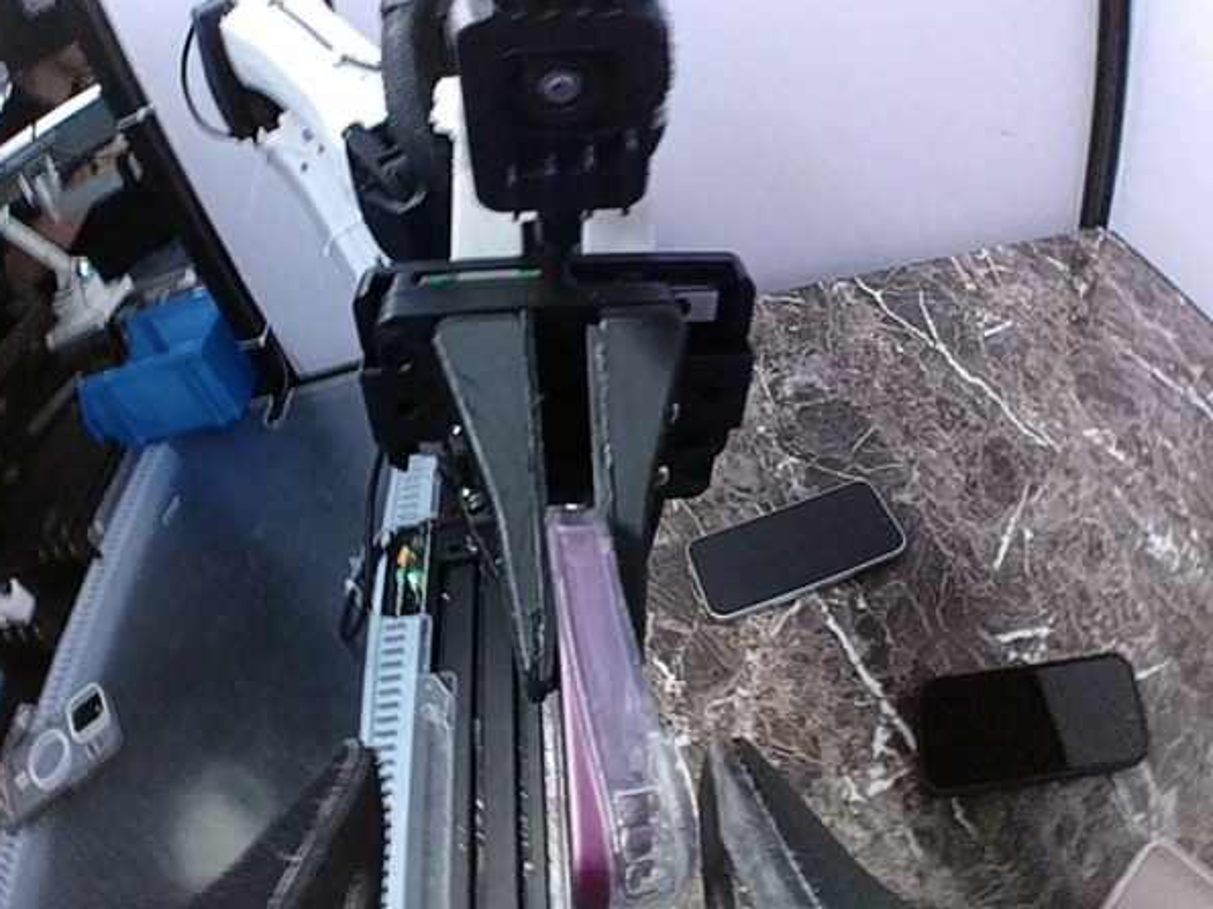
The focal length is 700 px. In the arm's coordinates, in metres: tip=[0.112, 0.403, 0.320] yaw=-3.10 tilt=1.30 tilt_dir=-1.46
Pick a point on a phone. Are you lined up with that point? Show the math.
Phone: pixel (1016, 726)
Spot straight below the gripper: below the image
Error right in the image ≈ 0.210 m
Error up in the image ≈ 0.082 m
Image right, in the arm's axes = (cos(yaw), sin(yaw)) = (cos(-3.10), sin(-3.10)) = (-0.999, -0.042)
Image up, in the arm's axes = (-sin(yaw), cos(yaw)) = (0.042, -0.999)
Move = error right × image right + error up × image up = 0.210 × (-0.999, -0.042) + 0.082 × (0.042, -0.999) = (-0.206, -0.091) m
Target = tip + move = (0.112, 0.403) + (-0.206, -0.091) = (-0.094, 0.312) m
Distance to move = √((-0.206)² + (-0.091)²) = 0.225 m
Lined up (within 0.02 m)? 0.225 ≥ 0.02, so no
